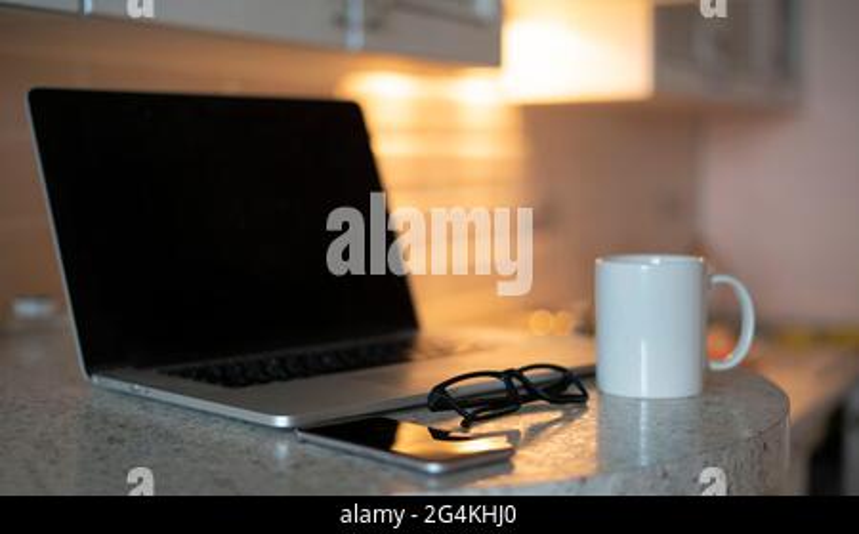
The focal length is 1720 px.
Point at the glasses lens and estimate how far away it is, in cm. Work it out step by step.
Position in the image: (480, 391)
Endpoints: (447, 391), (508, 391)
Span in pixels = 508 - 447 = 61 px
True span: about 4.0 cm
Depth = focal length * true span / span in pixels = 1720 * 4.0 / 61 = 112.8 cm
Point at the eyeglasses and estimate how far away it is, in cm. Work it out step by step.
Position in the image: (510, 395)
Endpoints: (428, 401), (581, 382)
Span in pixels = sqrt((581 - 428)^2 + (401 - 382)^2) = 154 px
True span: about 10.0 cm
Depth = focal length * true span / span in pixels = 1720 * 10.0 / 154 = 111.7 cm
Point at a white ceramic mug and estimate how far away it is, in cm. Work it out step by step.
Position in the image: (659, 325)
Endpoints: (638, 397), (680, 256)
Span in pixels = sqrt((680 - 638)^2 + (397 - 256)^2) = 147 px
True span: about 9.6 cm
Depth = focal length * true span / span in pixels = 1720 * 9.6 / 147 = 112.3 cm
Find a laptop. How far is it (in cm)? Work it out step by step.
Position in the image: (239, 258)
Endpoints: (33, 128), (590, 369)
Span in pixels = sqrt((590 - 33)^2 + (369 - 128)^2) = 607 px
True span: about 44.6 cm
Depth = focal length * true span / span in pixels = 1720 * 44.6 / 607 = 126.4 cm
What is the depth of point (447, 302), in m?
1.915
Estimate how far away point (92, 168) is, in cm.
122.0
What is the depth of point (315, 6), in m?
1.271
